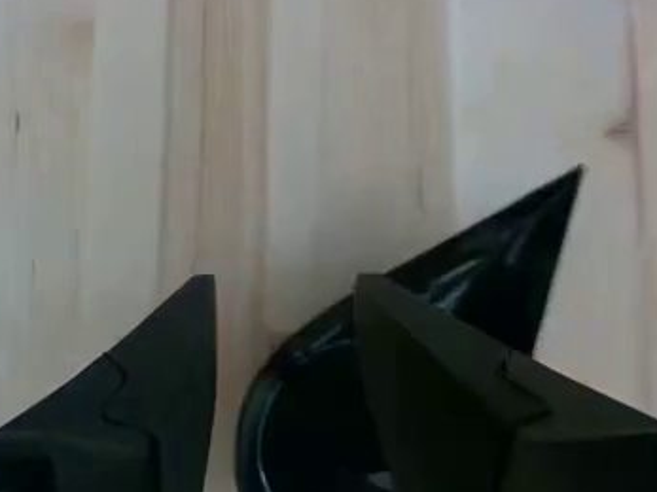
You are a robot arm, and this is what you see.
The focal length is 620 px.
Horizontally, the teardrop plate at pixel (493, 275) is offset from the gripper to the right.
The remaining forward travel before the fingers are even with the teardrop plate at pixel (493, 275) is 1.0cm.
